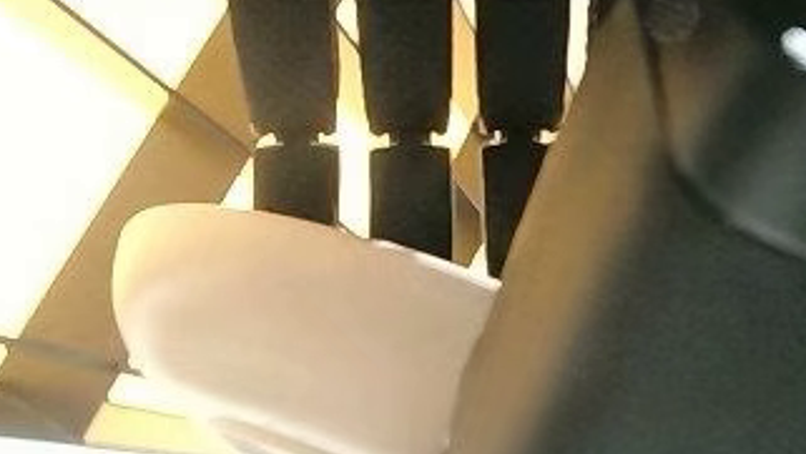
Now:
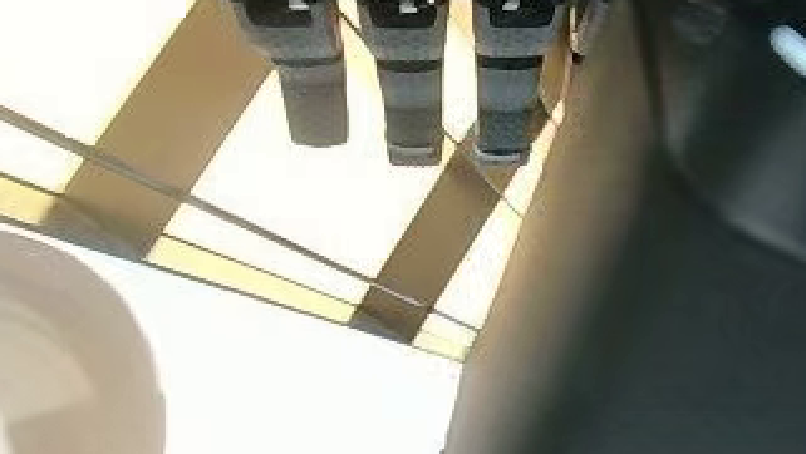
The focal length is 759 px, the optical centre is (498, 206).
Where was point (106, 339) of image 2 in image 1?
out of view
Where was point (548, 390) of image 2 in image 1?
on the gripper
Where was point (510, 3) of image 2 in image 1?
on the gripper
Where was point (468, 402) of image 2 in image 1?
on the gripper
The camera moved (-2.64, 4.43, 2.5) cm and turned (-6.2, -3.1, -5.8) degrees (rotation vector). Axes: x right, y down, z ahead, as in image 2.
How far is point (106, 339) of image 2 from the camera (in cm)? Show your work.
Same point in image 1: out of view, so can't triangulate
Depth ≈ 26.9 cm
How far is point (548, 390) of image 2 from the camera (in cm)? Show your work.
Same point in image 1: it moves with the camera, so can't triangulate
Depth ≈ 7.0 cm
